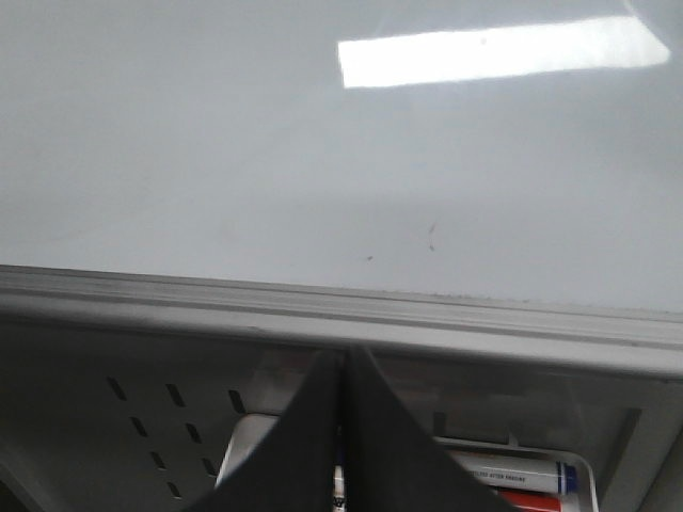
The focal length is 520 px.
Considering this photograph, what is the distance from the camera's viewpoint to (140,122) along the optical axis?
0.726ft

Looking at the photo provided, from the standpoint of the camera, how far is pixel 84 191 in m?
0.223

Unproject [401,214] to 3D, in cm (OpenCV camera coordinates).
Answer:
(2.2, -1.2, 20.2)

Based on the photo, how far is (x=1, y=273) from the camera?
227 mm

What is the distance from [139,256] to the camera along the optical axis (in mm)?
213

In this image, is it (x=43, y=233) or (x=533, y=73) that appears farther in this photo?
(x=43, y=233)

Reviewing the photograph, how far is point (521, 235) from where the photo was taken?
194mm

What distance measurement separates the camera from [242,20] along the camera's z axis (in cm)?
21.6

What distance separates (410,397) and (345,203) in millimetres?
100

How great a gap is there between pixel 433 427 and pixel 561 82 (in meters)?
0.166

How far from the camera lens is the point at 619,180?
0.623 ft

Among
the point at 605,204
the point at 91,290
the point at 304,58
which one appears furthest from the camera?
the point at 91,290

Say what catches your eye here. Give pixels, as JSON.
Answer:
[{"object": "white tray", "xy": [245, 435]}, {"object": "perforated grey panel", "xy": [161, 427]}]

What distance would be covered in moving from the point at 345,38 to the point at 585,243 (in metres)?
0.121

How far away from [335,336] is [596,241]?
0.361ft

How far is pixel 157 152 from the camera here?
0.719ft

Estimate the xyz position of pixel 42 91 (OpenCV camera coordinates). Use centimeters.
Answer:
(-13.2, -6.7, 22.9)
